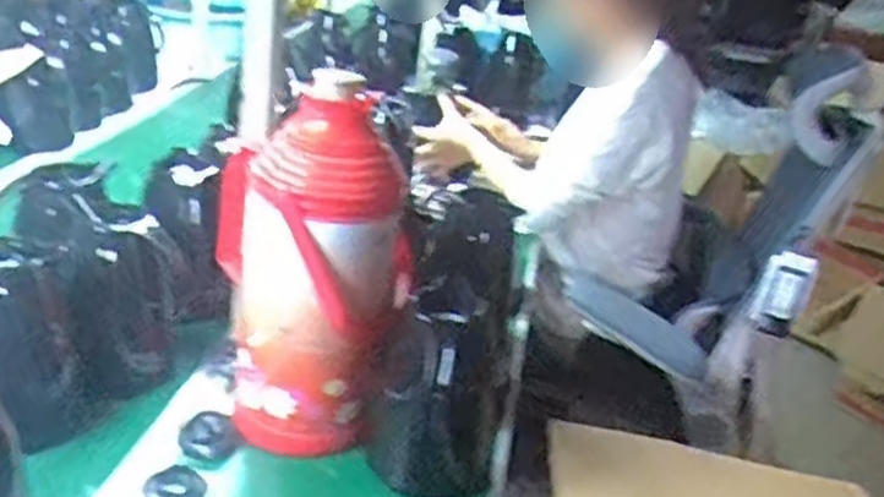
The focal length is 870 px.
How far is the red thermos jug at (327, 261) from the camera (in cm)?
88.9
